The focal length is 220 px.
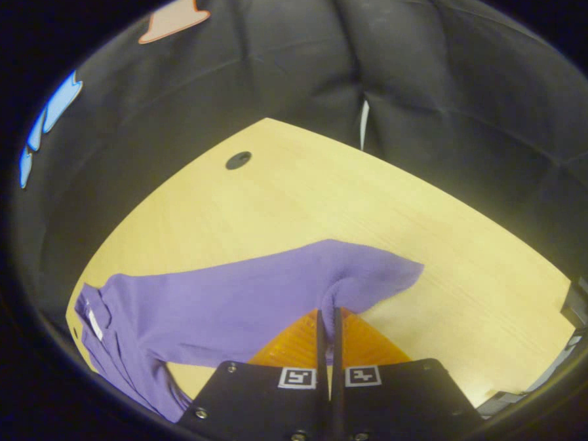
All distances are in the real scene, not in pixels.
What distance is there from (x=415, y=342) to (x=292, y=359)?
4.85 inches

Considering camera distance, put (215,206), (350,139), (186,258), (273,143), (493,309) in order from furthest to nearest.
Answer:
(350,139) > (273,143) > (215,206) > (186,258) > (493,309)

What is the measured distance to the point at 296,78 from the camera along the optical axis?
0.409 m

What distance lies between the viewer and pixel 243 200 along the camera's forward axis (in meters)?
0.288

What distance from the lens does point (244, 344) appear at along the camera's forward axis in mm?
160

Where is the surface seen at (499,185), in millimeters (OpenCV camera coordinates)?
(514, -106, 337)

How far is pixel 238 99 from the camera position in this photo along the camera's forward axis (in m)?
0.421

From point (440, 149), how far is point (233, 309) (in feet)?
1.882

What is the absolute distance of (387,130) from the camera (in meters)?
0.485

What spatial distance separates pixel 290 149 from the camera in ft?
1.133

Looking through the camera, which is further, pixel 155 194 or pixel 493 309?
pixel 155 194

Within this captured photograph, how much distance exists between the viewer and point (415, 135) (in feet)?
1.421

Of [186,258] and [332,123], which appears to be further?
[332,123]

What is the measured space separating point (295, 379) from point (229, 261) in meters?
0.180

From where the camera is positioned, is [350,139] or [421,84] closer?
[421,84]

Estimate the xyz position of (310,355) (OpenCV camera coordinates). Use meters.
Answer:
(0.005, 0.077, 0.085)

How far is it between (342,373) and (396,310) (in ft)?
0.378

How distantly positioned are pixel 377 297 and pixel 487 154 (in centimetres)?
48.6

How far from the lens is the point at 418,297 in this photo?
0.508 ft

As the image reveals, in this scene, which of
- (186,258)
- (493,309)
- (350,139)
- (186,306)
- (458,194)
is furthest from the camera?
(350,139)

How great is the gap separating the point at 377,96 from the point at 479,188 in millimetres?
392

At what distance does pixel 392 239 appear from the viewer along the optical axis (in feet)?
0.650

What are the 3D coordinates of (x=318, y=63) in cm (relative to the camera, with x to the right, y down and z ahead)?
(3.8, -43.9, 38.0)
